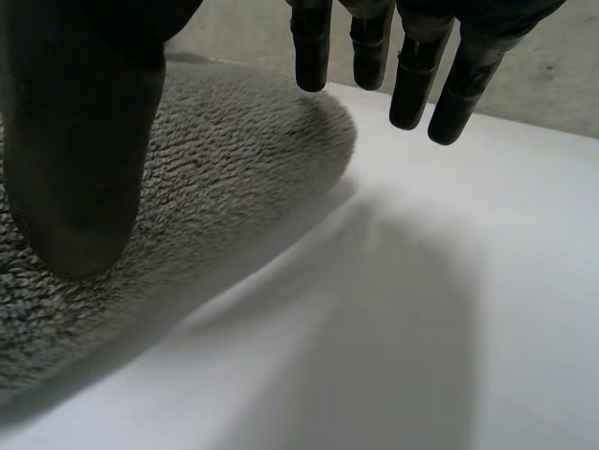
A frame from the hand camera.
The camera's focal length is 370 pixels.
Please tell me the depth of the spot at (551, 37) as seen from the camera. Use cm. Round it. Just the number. 49
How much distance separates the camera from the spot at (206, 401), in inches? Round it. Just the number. 7
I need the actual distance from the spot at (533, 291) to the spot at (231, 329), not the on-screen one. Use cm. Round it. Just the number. 20
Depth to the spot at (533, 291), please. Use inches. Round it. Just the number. 9
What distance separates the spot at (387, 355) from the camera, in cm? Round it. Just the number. 20
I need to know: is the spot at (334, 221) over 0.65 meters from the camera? no
